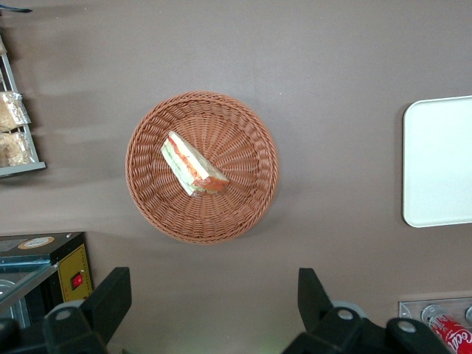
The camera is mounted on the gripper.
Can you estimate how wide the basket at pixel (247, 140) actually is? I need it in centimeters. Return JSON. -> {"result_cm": 29.2}
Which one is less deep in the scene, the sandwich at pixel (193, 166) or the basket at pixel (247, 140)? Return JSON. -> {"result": "sandwich"}
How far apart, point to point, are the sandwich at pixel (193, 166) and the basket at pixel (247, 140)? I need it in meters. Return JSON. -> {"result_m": 0.140}
